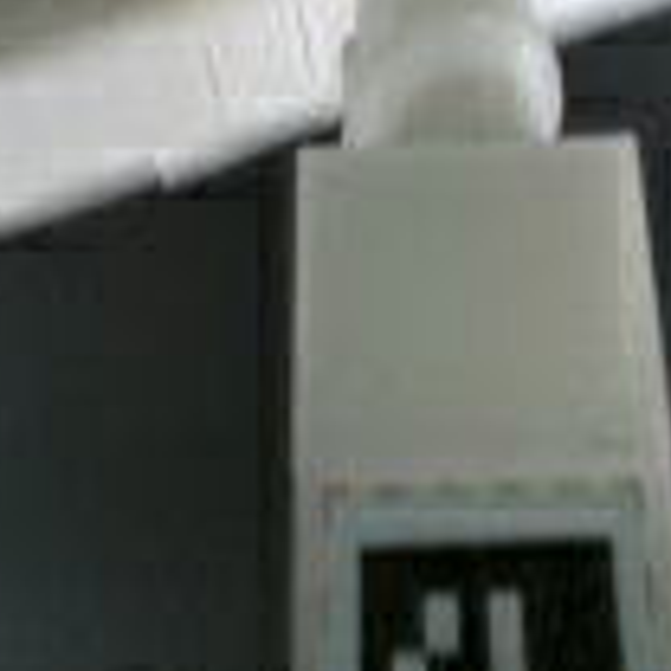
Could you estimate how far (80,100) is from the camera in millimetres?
217

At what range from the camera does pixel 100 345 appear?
0.27 meters

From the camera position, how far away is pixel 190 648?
0.32 m

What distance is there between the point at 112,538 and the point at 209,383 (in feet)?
0.14

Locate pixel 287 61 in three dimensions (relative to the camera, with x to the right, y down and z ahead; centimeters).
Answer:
(-1.0, -3.2, 21.3)

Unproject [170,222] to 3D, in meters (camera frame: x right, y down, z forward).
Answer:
(-0.041, -0.016, 0.260)

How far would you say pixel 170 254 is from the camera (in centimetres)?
26.4

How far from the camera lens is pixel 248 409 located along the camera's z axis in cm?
28.2

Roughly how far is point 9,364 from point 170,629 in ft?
0.23

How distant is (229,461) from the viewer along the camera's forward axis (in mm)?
289

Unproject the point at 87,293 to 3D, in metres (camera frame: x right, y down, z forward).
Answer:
(-0.063, -0.006, 0.268)

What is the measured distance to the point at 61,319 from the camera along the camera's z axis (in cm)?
27.1

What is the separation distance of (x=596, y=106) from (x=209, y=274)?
0.10 metres

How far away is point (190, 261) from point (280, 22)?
0.07 metres

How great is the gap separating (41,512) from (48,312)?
0.04 meters

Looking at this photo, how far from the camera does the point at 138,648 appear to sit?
31.6 centimetres

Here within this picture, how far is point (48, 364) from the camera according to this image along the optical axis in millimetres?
276
